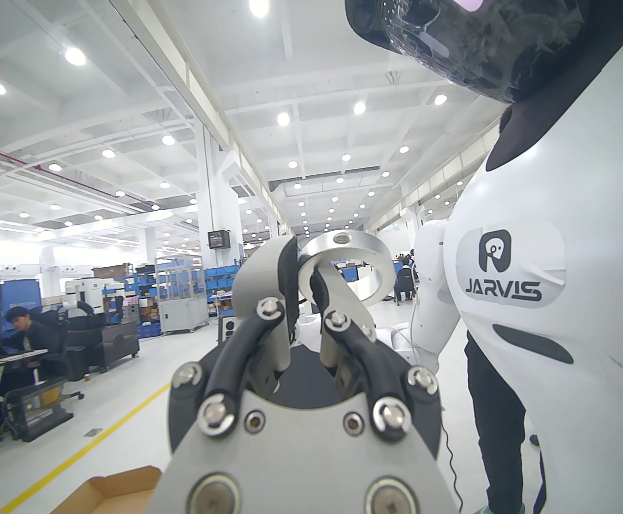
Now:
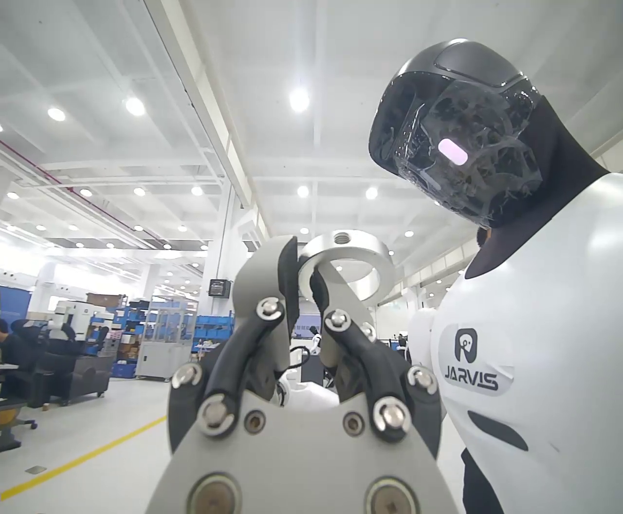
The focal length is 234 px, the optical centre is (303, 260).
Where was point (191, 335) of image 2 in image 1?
[203, 288]
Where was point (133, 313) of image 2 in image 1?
[143, 278]
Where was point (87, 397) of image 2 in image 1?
[123, 360]
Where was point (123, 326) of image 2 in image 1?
[137, 292]
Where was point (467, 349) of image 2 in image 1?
[497, 256]
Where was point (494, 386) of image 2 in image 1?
[536, 296]
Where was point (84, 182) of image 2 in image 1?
[50, 156]
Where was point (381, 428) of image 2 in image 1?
on the gripper
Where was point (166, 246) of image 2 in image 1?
[154, 207]
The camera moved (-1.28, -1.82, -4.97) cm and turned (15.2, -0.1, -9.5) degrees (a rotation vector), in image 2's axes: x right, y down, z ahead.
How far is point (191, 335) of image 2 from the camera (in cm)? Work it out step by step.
Same point in image 1: (203, 288)
Lens distortion: small
Corrected for the turn = (203, 288) rotated by (-15.2, 0.1, 9.5) degrees = (189, 336)
Shift in x = 189 - 191 = -2 px, too small to triangulate
Depth ~ 561.0 cm
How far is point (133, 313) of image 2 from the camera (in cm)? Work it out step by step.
Same point in image 1: (143, 278)
Lens distortion: too large to triangulate
Depth ~ 573.1 cm
